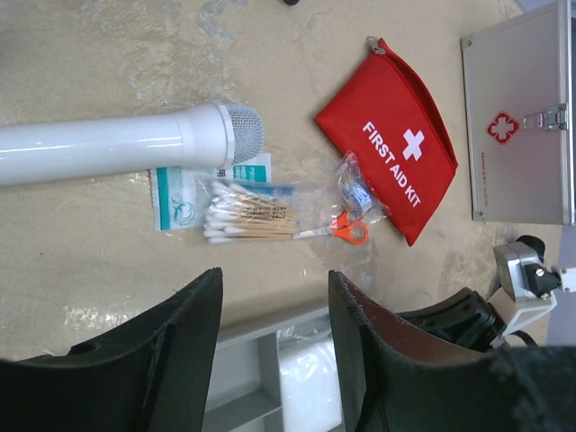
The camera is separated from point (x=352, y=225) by 36.7 centimetres.
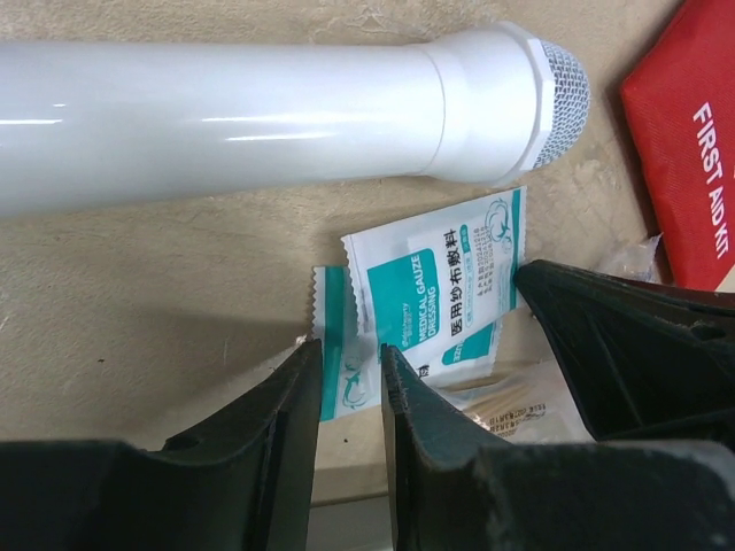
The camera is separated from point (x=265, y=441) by 7.5 centimetres.
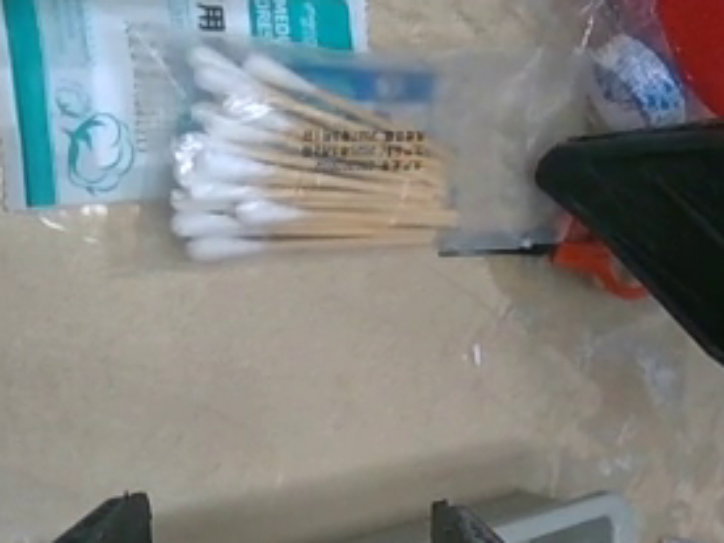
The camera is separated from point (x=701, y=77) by 33.3 centimetres.
